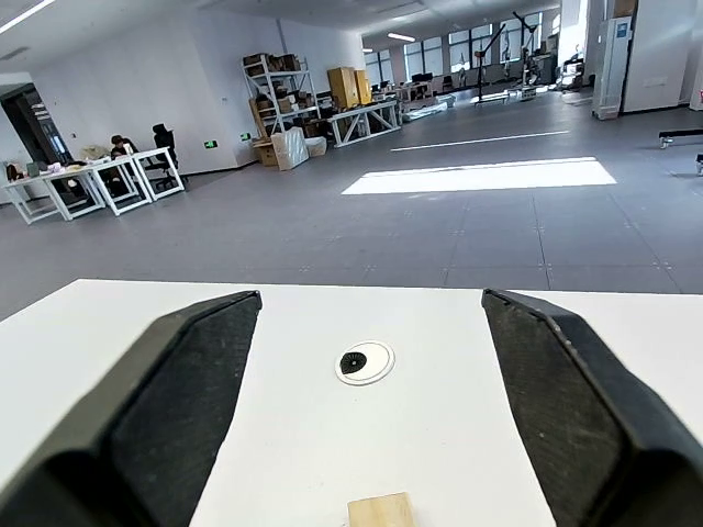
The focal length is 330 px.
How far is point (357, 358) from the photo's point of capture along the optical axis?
1.080 ft

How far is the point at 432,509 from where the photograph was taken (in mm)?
203

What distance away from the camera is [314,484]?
0.754 feet

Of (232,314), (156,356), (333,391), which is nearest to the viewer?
(156,356)

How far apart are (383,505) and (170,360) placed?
190 mm

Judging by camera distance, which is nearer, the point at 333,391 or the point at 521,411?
the point at 521,411

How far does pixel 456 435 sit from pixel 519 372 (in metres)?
0.19

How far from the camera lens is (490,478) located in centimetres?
21.2

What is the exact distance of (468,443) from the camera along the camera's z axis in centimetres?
23.5

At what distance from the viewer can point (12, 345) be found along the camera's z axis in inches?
19.47

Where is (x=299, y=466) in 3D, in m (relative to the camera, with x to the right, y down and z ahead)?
(-0.048, 0.136, 0.244)

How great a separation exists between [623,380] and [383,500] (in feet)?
0.63

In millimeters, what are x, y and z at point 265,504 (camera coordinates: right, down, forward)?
(-67, 151, 225)

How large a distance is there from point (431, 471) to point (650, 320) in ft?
0.80

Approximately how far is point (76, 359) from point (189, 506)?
19.53 inches

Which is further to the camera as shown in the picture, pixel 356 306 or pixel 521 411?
pixel 356 306

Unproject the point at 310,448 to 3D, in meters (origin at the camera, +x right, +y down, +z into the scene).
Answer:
(-0.042, 0.129, 0.255)

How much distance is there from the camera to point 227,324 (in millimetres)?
83

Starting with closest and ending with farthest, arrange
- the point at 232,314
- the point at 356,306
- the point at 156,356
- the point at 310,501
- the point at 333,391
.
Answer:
the point at 156,356 → the point at 232,314 → the point at 310,501 → the point at 333,391 → the point at 356,306

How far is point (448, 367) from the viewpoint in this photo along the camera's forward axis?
0.978ft

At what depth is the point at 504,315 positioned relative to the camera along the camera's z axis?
88 mm

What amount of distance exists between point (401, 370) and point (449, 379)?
0.142 ft

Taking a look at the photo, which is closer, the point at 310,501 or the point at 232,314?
the point at 232,314
